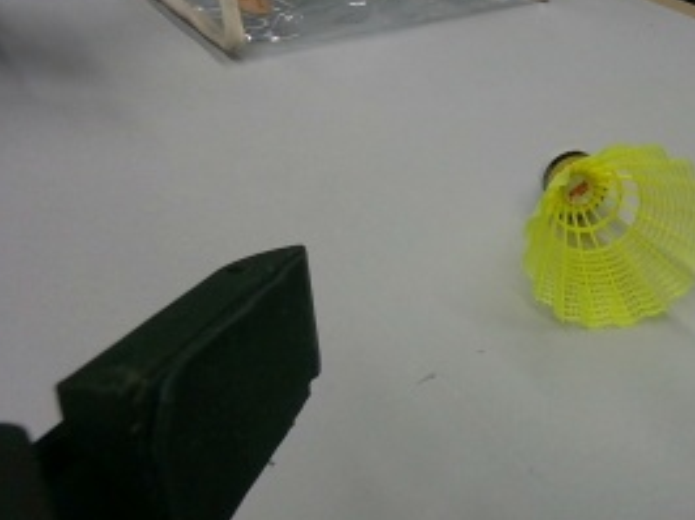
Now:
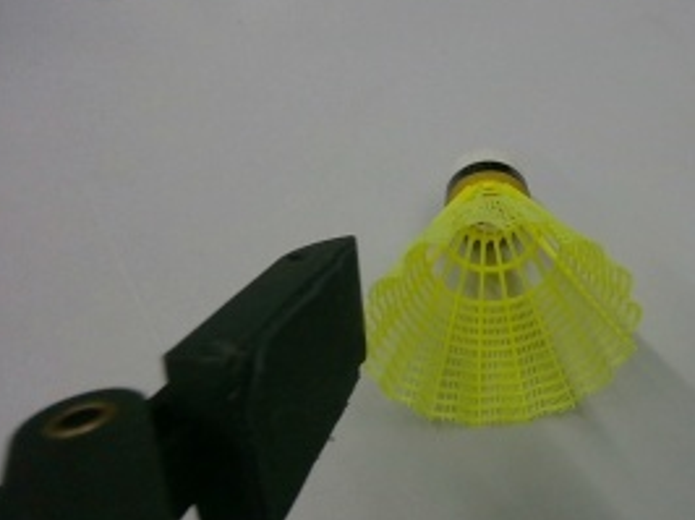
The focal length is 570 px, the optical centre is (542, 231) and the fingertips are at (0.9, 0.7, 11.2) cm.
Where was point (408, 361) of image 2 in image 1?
[544, 278]
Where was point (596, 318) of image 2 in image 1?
[676, 250]
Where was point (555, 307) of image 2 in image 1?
[640, 246]
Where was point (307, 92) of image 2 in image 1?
[409, 124]
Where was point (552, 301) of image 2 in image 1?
[637, 243]
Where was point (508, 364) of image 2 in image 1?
[609, 289]
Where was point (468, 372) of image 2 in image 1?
[582, 294]
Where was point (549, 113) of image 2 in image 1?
[608, 127]
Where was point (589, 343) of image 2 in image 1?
[675, 265]
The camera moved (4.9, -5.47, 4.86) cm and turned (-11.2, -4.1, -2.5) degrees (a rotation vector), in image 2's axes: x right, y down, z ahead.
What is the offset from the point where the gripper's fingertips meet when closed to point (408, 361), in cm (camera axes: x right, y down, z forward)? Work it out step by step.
Same point in image 1: (544, 278)
Lens distortion: small
Corrected for the turn = (544, 278) rotated by (11.2, 4.1, 2.5) degrees = (585, 167)
Shift in y = 167 − 361 = -194 px
Pixels from centre = 167 − 231 = -64 px
Depth = (focal length × move down − pixels from centre × move ahead) ÷ shift = (570 × (-5.47) − (-64) × 4.86) ÷ (-194) = (-3117.9 − (-311.04)) ÷ (-194) = -2806.86 ÷ (-194) = 14.5 cm
Right of the camera = (x − centre x) × depth ÷ focal length = (408 − 542) × 14.5 ÷ 570 = -3.4 cm
Down from the camera = (y − centre y) × depth ÷ focal length = (361 − 231) × 14.5 ÷ 570 = 3.3 cm
From the fingertips = (right, down, depth) − fingertips = (-3.4, 3.3, 14.5) − (0.9, 0.7, 11.2) = (-4.3, 2.6, 3.3) cm
Between the fingers? no
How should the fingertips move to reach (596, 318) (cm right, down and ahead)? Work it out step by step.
Same point in image 1: (676, 250)
Lens distortion: small
Corrected for the turn = (676, 250) rotated by (11.2, 4.1, 2.5) degrees = (723, 144)
Shift in y = 144 − 318 = -174 px
Pixels from centre = 144 − 231 = -87 px
Depth = (focal length × move down − pixels from centre × move ahead) ÷ shift = (570 × (-5.47) − (-87) × 4.86) ÷ (-174) = (-3117.9 − (-422.82)) ÷ (-174) = -2695.08 ÷ (-174) = 15.5 cm
Right of the camera = (x − centre x) × depth ÷ focal length = (596 − 542) × 15.5 ÷ 570 = 1.5 cm
Down from the camera = (y − centre y) × depth ÷ focal length = (318 − 231) × 15.5 ÷ 570 = 2.4 cm
From the fingertips = (right, down, depth) − fingertips = (1.5, 2.4, 15.5) − (0.9, 0.7, 11.2) = (0.6, 1.7, 4.3) cm
Between the fingers? no
